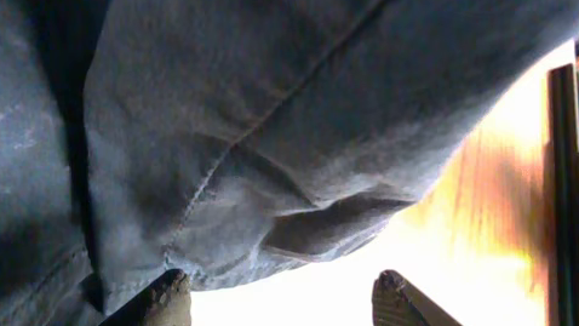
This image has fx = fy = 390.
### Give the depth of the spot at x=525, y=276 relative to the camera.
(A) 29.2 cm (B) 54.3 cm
A

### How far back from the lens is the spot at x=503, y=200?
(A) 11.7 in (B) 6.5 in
A

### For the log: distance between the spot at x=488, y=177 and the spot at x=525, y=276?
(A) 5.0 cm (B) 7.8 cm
B

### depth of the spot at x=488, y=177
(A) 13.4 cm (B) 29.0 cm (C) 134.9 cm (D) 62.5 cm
B

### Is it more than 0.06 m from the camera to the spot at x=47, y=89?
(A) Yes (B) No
A

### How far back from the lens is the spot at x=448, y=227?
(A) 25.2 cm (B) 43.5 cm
A

